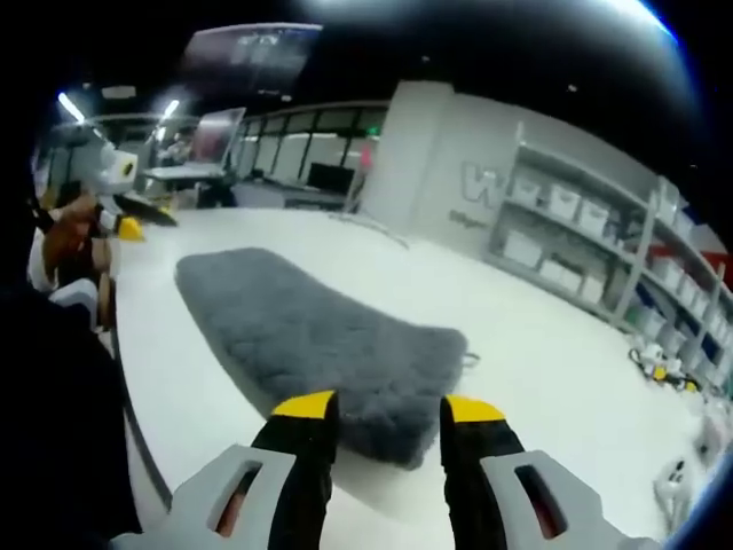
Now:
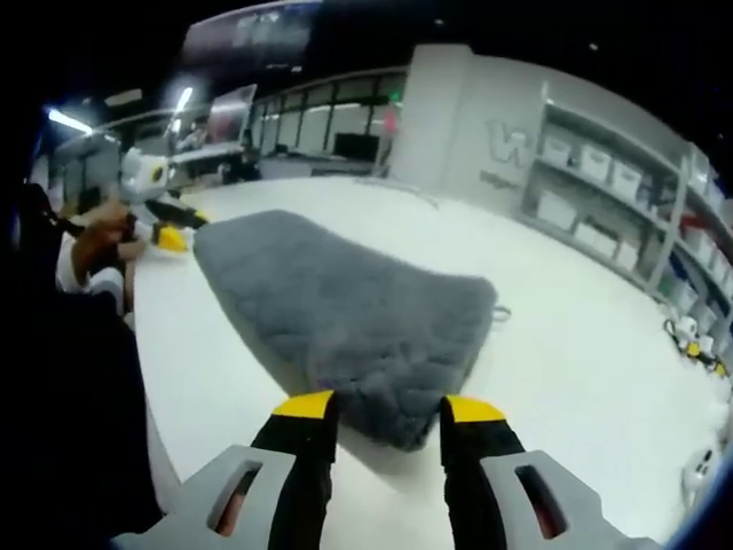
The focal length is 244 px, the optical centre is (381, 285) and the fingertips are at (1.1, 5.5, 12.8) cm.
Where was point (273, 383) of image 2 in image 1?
[258, 416]
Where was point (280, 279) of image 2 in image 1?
[267, 319]
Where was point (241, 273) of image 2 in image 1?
[229, 312]
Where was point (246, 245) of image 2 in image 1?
[228, 284]
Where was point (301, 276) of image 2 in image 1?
[288, 319]
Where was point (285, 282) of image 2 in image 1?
[273, 323]
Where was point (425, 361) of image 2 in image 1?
[414, 394]
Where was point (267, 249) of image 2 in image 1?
[251, 287]
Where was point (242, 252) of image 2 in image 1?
[227, 288]
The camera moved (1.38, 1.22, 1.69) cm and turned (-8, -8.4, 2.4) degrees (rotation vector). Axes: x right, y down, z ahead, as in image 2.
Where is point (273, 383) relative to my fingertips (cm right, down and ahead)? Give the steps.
In image 1: (258, 416)
Lens distortion: too large to triangulate
Estimated depth ≈ 14.2 cm
Right of the camera ≈ -7.2 cm
Down from the camera ≈ 6.5 cm
From the fingertips = (right, down, depth) − fingertips = (-7.2, 6.5, 14.2) − (1.1, 5.5, 12.8) = (-8.3, 1.0, 1.4) cm
Between the fingers? no
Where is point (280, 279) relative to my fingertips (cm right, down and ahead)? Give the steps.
In image 1: (267, 319)
Lens distortion: too large to triangulate
Estimated depth ≈ 19.4 cm
Right of the camera ≈ -8.6 cm
Down from the camera ≈ -0.6 cm
From the fingertips = (right, down, depth) − fingertips = (-8.6, -0.6, 19.4) − (1.1, 5.5, 12.8) = (-9.7, -6.1, 6.6) cm
Between the fingers? no
